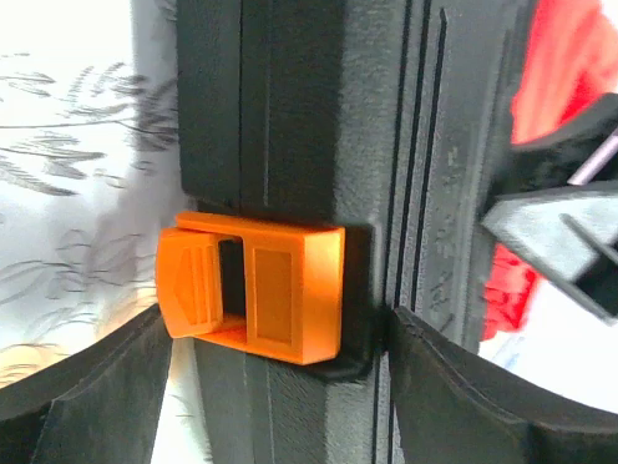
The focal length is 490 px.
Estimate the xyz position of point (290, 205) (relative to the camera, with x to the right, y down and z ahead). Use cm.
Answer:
(-0.5, -0.7, 12.8)

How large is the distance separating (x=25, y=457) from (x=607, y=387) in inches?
31.38

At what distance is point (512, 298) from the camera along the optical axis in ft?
1.515

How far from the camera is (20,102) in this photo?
0.113 meters

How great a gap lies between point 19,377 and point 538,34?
44.0 cm

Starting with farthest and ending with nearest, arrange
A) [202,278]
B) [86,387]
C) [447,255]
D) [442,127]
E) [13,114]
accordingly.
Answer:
[447,255]
[442,127]
[202,278]
[13,114]
[86,387]

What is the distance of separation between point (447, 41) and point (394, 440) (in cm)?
13.1

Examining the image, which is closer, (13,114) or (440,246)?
(13,114)

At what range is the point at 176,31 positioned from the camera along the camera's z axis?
5.68 inches

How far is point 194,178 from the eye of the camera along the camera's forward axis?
14.3 cm

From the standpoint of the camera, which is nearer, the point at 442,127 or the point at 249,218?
the point at 249,218

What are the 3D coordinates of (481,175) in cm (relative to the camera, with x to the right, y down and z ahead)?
(6.7, -2.2, 19.2)

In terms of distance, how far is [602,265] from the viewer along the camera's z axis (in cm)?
21.9

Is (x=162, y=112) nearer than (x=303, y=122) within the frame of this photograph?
No

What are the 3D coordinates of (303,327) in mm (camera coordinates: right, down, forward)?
(-2, 25, 126)

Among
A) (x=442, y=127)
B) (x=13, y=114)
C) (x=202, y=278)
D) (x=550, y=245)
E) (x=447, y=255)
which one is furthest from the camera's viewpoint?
(x=550, y=245)

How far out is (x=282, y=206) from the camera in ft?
0.425

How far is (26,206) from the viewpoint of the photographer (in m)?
0.119

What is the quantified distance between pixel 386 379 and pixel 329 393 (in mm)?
24

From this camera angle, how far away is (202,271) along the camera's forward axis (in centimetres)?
13.3

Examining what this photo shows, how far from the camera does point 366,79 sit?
12.0 cm

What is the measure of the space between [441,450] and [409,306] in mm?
70
